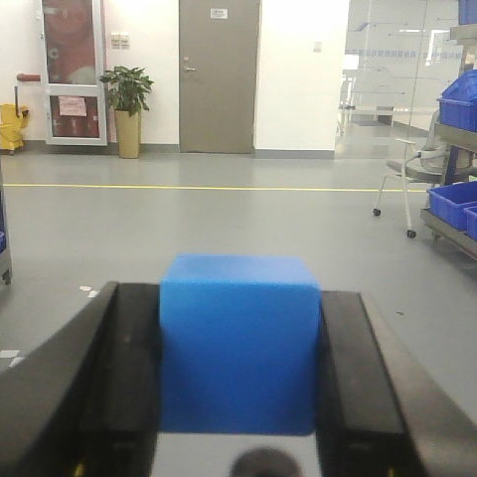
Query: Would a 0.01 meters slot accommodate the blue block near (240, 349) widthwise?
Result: No
